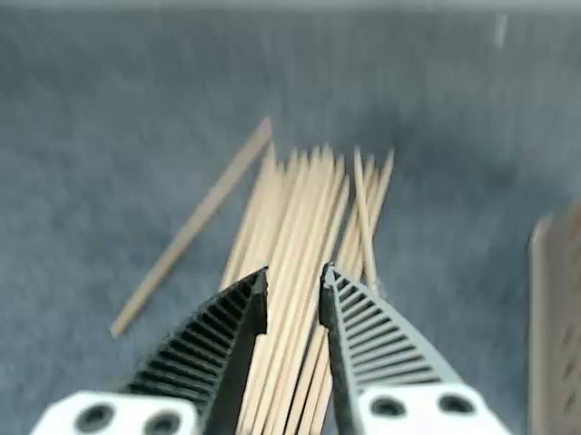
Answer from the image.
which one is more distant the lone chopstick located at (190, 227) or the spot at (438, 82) spot at (438, 82)
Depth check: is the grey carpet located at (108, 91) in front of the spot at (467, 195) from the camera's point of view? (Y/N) N
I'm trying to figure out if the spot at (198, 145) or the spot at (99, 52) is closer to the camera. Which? spot at (198, 145)
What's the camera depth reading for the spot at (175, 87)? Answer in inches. 14.4
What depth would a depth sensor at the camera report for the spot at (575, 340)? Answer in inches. 7.3
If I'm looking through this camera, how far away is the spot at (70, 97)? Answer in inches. 14.7
